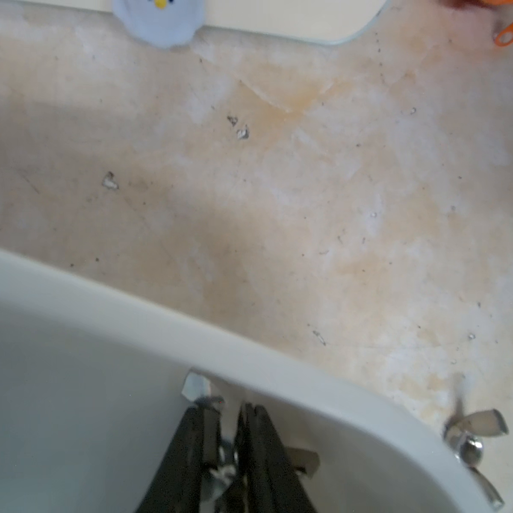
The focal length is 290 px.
Operator: Check whether the wing nut located at <222, 472> sits less than 4.6 cm away from the jaw tips. Answer yes or no.
Robot: Yes.
